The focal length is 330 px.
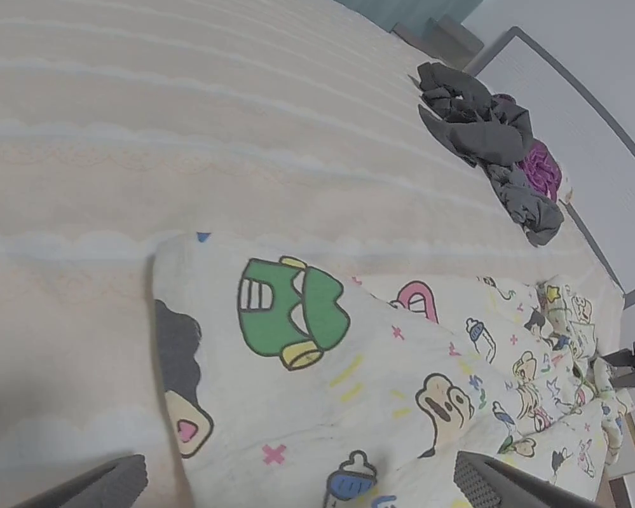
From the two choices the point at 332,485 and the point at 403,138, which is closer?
the point at 332,485

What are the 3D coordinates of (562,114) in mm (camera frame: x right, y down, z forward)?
(1178, -706, 1349)

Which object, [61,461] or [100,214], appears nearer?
[61,461]

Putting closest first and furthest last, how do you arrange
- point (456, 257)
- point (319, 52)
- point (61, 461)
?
point (61, 461) → point (456, 257) → point (319, 52)

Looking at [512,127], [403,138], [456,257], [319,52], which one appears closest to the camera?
[456,257]

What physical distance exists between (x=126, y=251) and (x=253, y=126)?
0.485ft

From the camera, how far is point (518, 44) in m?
1.474

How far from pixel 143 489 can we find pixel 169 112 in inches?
8.33

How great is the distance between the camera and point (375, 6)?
1503 millimetres

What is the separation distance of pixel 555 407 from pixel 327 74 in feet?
1.501

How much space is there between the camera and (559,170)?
0.757 metres

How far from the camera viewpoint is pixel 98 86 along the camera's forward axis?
180 mm

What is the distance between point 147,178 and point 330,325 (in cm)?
12.0

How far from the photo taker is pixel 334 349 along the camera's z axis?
5.02 inches

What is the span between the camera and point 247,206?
7.35 inches

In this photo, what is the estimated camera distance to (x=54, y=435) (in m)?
0.076

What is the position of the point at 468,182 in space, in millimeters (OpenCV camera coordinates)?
(229, -112, 481)

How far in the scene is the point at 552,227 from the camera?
1.676 ft

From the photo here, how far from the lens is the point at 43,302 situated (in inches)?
3.88

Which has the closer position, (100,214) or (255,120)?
(100,214)

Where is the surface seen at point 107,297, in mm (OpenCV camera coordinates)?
(-83, 16, 115)

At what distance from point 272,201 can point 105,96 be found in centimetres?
12.9

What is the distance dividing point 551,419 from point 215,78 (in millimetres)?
401
